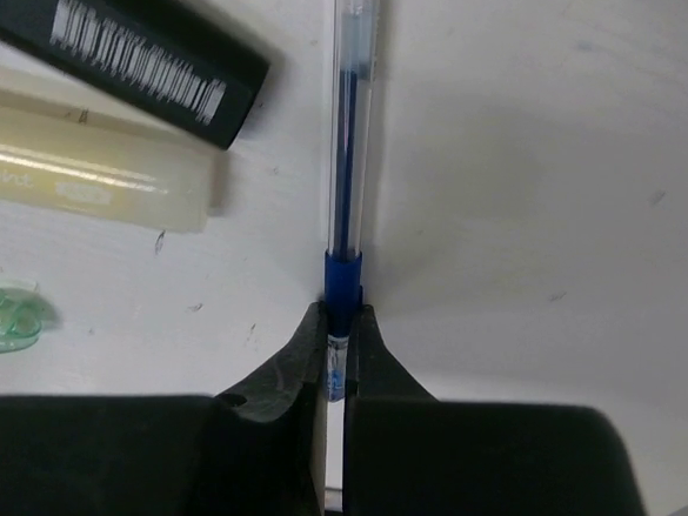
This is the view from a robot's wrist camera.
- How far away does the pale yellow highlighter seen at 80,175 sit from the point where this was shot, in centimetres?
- 10.8 centimetres
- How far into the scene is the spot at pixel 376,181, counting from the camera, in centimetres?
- 11.9 centimetres
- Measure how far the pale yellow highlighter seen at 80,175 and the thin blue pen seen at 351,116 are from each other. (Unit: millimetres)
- 64 millimetres
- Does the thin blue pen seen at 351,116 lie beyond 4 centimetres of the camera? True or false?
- True
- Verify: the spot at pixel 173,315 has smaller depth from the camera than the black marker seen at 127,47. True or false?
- False
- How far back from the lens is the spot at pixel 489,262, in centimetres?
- 13.4 centimetres
